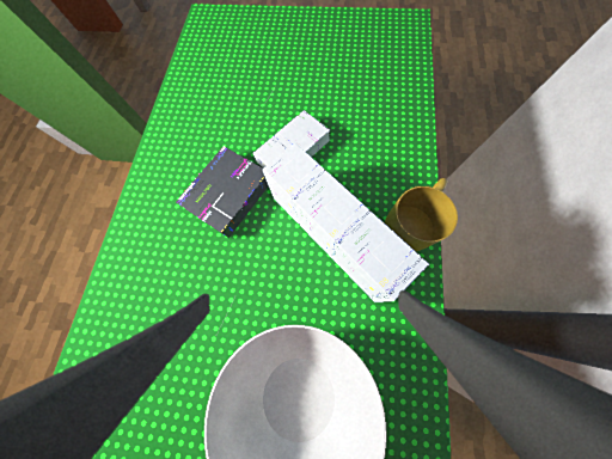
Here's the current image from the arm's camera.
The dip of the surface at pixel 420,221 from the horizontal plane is 0 degrees.
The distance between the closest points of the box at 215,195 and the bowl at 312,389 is 5.8 in.
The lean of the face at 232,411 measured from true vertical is 38 degrees.
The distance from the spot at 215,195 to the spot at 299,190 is 5.6 in.
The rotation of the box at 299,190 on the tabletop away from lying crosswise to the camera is 47 degrees.
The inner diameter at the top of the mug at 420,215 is 2.8 in.
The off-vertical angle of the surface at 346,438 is 48 degrees.
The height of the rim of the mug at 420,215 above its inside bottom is 2.4 in.
